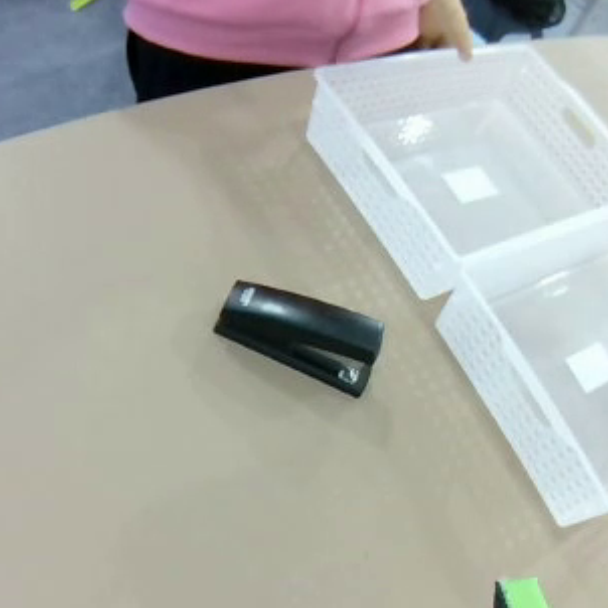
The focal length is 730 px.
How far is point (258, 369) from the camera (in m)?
0.530
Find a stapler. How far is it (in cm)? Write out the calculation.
Location: (300, 339)
Endpoints: (229, 297), (373, 362)
Size in pixels = sqrt((373 - 229)**2 + (362 - 297)**2) = 158 px
Actual size ~ 11.0 cm
Distance from the camera = focal length * actual size / size in pixels = 730 * 11.0 / 158 = 50.8 cm
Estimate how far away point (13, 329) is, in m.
0.509
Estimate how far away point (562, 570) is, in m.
0.507
